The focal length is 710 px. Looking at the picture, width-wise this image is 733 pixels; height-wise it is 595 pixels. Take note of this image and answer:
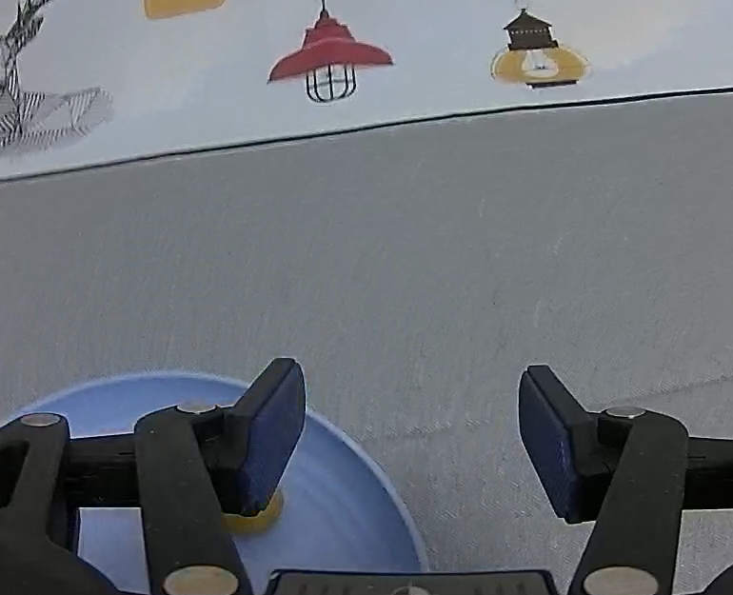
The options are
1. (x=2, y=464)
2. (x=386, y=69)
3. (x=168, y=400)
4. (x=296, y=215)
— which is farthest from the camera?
(x=386, y=69)

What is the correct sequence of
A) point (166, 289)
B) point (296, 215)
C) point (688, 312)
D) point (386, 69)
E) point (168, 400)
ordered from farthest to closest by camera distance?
point (386, 69)
point (296, 215)
point (166, 289)
point (688, 312)
point (168, 400)

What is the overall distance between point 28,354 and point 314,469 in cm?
16.2

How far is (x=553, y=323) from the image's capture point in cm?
30.2

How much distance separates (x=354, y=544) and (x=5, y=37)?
452 mm

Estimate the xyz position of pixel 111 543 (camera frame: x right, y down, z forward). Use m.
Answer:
(-0.092, 0.090, 0.237)

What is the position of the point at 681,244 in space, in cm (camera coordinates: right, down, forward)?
(15.3, -2.3, 32.4)

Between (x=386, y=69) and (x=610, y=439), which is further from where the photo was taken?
(x=386, y=69)

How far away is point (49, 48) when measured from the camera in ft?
1.522

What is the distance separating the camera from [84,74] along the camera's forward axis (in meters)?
0.462

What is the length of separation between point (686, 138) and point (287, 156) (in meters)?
0.235

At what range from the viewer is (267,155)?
408 mm

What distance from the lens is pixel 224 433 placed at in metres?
0.101

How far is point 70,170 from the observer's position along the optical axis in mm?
424

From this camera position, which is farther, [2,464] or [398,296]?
[398,296]

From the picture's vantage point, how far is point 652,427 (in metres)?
0.091

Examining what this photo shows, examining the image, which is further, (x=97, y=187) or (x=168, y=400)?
(x=97, y=187)

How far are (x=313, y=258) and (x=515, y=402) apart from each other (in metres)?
0.125

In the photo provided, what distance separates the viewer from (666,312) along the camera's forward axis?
297mm

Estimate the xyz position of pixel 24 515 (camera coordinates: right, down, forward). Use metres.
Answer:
(-0.037, 0.025, 0.069)

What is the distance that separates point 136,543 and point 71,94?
0.343 m

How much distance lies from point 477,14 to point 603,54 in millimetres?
90

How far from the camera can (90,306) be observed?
0.339 m
